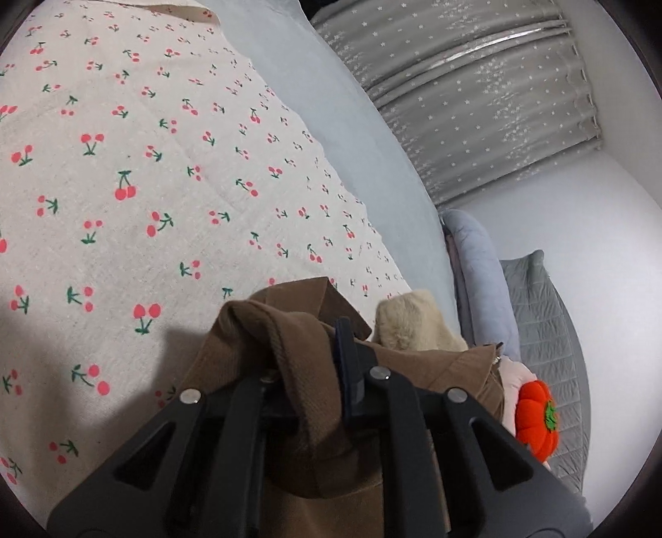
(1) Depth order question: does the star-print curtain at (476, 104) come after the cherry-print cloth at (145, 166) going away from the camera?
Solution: yes
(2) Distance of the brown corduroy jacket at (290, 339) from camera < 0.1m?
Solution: yes
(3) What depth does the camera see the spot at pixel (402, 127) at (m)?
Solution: 1.768
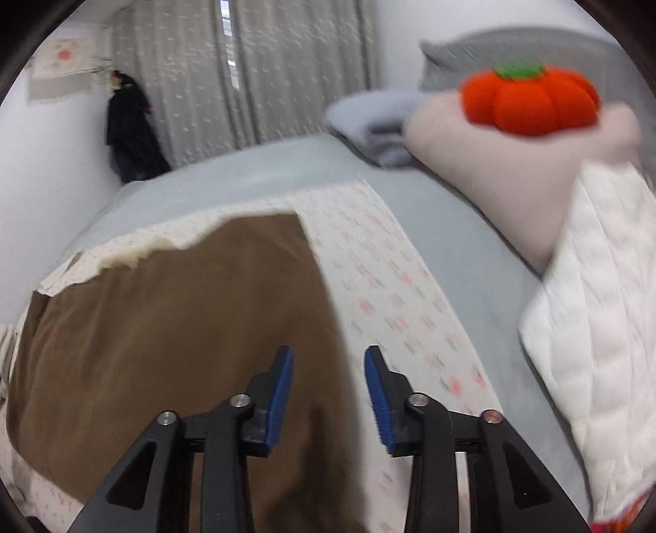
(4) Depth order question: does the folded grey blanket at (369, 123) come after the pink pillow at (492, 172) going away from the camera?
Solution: yes
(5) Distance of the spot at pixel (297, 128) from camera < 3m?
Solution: yes
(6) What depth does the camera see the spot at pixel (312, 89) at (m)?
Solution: 1.708
